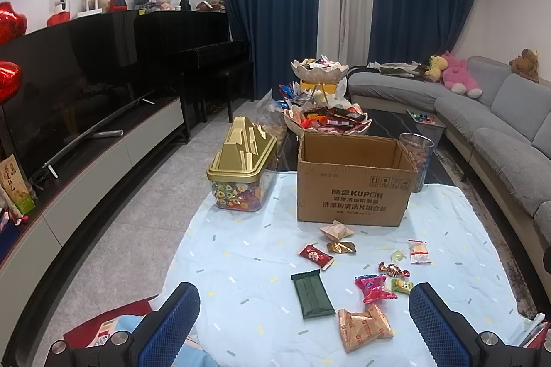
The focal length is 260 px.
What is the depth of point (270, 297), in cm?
41.4
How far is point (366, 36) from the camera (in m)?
2.252
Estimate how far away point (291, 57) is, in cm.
238.9
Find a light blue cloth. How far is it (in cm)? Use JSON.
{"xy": [241, 260], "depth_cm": 47.3}
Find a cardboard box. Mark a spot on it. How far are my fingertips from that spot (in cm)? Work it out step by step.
Where the fingertips would meet: pixel (303, 278), depth ~ 13.1 cm
Cardboard box: pixel (352, 180), depth ~ 47.8 cm
Ahead = object depth - fingertip depth = 47.8 - 13.1 = 34.7 cm
Right of the fingertips ~ 9.2 cm
Down from the fingertips ~ -9.6 cm
Straight-line distance = sqrt(ahead**2 + right**2 + down**2) = sqrt(34.7**2 + 9.2**2 + (-9.6)**2) = 37.2 cm
